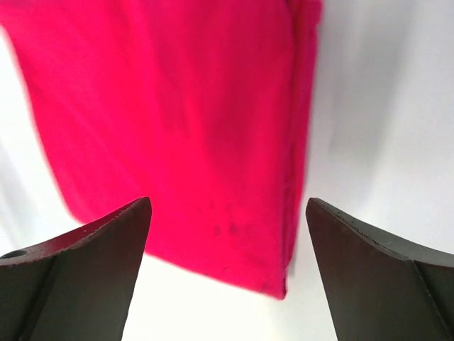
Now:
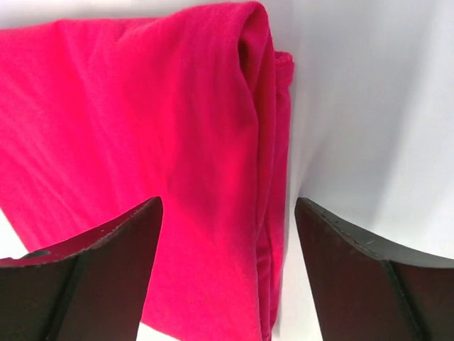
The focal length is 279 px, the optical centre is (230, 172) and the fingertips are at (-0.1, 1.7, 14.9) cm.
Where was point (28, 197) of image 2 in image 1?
[72, 144]
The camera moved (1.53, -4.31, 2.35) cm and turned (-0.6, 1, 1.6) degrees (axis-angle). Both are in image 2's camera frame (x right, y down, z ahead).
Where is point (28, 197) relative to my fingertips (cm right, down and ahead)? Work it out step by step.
In image 1: (72, 144)
Lens distortion: small
Corrected for the turn = (72, 144) rotated by (0.6, -1, -1.6) degrees = (65, 145)
Disparity in y = 145 − 197 = -52 px
Pixels from centre = 145 − 172 = -27 px
Depth = (focal length × move down − pixels from centre × move ahead) ÷ disparity = (279 × (-4.31) − (-27) × 2.35) ÷ (-52) = (-1202.49 − (-63.45)) ÷ (-52) = -1139.04 ÷ (-52) = 21.9 cm
Right of the camera ≈ -16.2 cm
Down from the camera ≈ 2.0 cm
Offset = (right, down, depth) − fingertips = (-16.2, 2.0, 21.9) − (-0.1, 1.7, 14.9) = (-16.1, 0.3, 7.0) cm
Between the fingers? no
